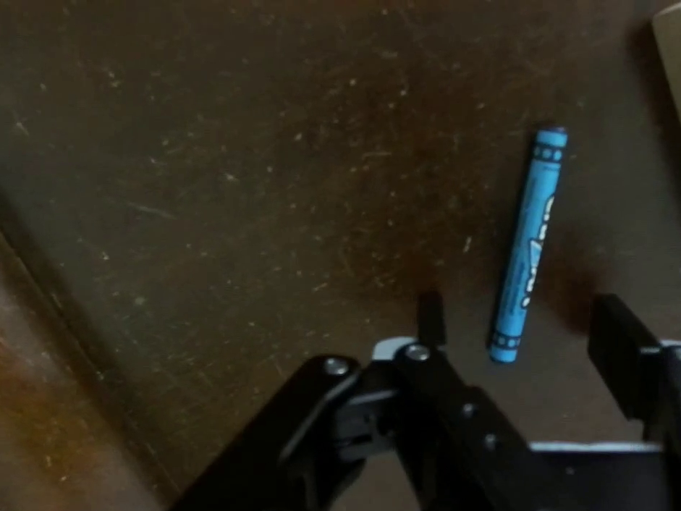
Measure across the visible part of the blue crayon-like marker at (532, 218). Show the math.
Actual size ≈ 7.6 cm
Endpoints: (501, 362), (553, 128)
Size in pixels = √((553 - 501)² + (362 - 128)²) = 240 px
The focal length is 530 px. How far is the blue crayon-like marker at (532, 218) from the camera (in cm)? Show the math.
Depth = focal length · actual size / size in pixels = 530 · 7.6 / 240 = 16.8 cm
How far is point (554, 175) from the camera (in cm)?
15.6
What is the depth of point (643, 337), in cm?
13.5
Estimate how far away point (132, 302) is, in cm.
16.9
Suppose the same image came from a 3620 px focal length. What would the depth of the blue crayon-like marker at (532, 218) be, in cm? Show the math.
Depth = focal length · actual size / size in pixels = 3620 · 7.6 / 240 = 114.6 cm
